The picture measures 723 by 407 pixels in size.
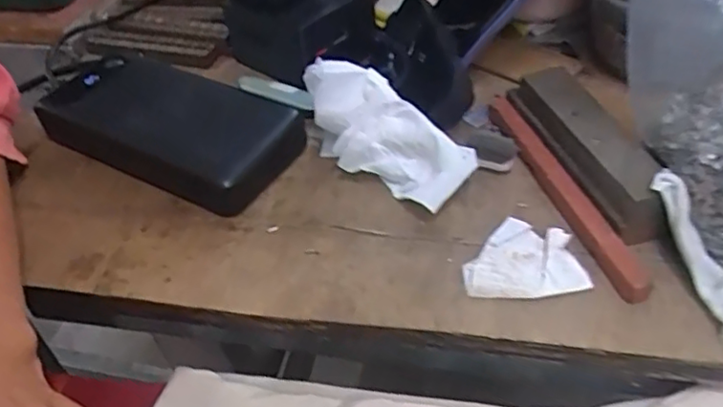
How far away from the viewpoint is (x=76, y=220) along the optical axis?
334mm

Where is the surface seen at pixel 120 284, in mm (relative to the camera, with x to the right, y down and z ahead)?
(-117, 39, 304)

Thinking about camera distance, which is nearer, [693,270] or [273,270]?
[693,270]

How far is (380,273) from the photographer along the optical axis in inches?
11.72

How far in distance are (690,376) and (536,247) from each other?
81 millimetres

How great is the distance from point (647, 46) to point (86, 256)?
333 millimetres

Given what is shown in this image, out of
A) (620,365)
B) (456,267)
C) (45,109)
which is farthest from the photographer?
(45,109)

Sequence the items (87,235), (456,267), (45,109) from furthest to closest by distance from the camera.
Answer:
(45,109)
(87,235)
(456,267)

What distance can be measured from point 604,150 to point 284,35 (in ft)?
0.653

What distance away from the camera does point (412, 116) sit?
0.321 metres

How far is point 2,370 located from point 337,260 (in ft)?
0.481

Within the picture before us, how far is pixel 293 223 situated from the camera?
32.6 cm

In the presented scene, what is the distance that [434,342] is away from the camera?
10.91 inches

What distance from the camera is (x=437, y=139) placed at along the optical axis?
12.50 inches

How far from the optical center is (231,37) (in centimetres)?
43.2

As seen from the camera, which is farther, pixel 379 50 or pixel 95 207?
pixel 379 50

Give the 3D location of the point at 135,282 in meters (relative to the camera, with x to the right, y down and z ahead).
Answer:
(-0.109, 0.038, 0.304)

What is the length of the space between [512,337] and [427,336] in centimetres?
3.6

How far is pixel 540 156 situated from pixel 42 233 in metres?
0.268

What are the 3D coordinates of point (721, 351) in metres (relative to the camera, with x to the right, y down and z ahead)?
(0.145, 0.059, 0.253)

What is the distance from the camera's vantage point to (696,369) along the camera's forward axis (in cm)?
25.8

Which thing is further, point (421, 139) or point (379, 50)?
point (379, 50)

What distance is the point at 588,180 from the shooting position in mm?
310
